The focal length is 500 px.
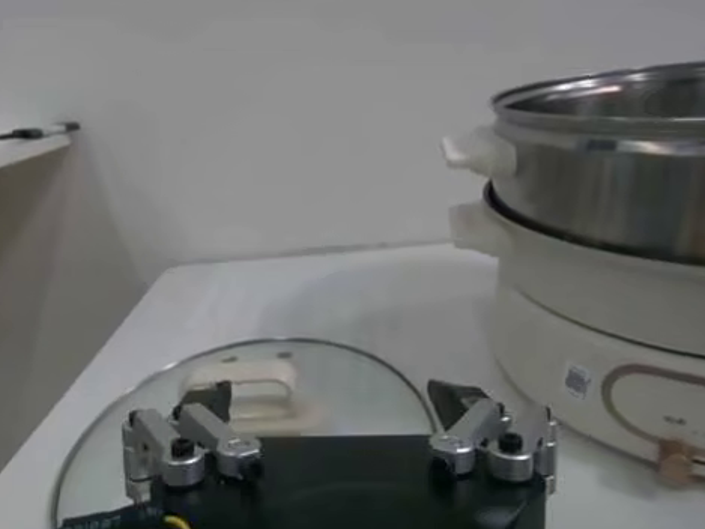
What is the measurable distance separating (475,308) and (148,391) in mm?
342

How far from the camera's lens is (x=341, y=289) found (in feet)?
2.00

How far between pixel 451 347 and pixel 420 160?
29.4cm

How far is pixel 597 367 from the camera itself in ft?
1.06

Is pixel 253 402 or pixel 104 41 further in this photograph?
pixel 104 41

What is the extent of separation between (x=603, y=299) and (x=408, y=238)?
16.53 inches

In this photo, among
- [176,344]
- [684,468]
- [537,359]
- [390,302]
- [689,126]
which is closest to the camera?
[689,126]

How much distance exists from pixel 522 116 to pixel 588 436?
216mm

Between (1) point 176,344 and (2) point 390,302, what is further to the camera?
(2) point 390,302

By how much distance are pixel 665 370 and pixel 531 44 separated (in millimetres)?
458

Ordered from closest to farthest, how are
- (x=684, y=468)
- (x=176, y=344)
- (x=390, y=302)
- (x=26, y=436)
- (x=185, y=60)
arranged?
(x=684, y=468), (x=176, y=344), (x=390, y=302), (x=185, y=60), (x=26, y=436)

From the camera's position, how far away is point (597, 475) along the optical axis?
32.9 cm

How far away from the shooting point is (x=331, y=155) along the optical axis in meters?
0.67

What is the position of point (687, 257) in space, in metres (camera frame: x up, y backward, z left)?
(0.003, -0.266, -0.169)

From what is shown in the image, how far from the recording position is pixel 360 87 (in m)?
0.64

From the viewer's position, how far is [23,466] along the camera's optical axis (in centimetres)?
36.0

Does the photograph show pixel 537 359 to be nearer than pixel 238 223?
Yes

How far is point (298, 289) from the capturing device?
0.62 meters

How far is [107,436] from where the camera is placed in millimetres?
384

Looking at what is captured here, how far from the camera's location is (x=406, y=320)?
53.0 centimetres

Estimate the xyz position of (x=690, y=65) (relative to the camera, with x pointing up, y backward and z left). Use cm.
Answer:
(17.1, -45.3, -28.9)

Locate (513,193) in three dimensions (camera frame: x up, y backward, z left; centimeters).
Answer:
(4.9, -35.1, -10.9)

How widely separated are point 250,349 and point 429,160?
0.36 metres
